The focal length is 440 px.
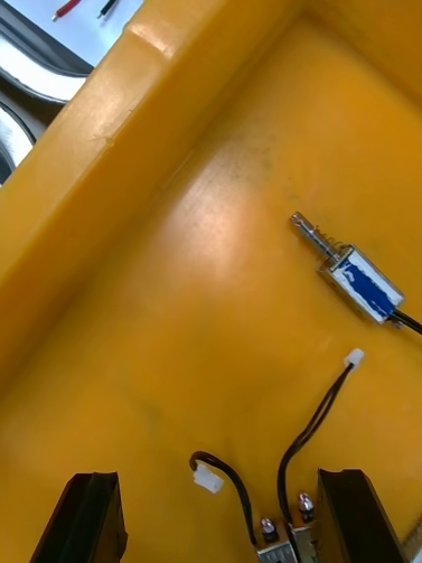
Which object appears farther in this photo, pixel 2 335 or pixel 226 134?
pixel 226 134

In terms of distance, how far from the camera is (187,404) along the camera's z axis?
178 millimetres

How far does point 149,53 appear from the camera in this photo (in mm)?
111

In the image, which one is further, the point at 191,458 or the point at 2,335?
the point at 191,458

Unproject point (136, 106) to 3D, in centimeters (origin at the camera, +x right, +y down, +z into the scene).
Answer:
(-1.9, -4.4, 11.1)

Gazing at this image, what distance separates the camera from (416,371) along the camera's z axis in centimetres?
17.9

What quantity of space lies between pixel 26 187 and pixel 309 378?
12.7 centimetres

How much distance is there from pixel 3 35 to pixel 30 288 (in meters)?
0.087

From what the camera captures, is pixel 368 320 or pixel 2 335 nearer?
pixel 2 335

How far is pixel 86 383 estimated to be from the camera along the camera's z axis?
0.177 m

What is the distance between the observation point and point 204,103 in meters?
0.152

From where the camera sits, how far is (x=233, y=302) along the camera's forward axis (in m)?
0.177

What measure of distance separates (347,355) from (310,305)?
26 millimetres

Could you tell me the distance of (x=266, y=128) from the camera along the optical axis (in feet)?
0.580

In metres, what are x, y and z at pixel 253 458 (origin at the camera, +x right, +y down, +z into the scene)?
(0.017, 0.072, 0.179)

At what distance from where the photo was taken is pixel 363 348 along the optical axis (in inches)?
7.03

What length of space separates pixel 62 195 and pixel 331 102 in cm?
12.0

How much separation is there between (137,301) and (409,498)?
13.9 centimetres

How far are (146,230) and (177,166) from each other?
2.8 centimetres

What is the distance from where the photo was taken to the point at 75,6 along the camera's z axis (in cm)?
17.4

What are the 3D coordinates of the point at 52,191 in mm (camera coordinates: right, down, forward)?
(-40, -23, 111)
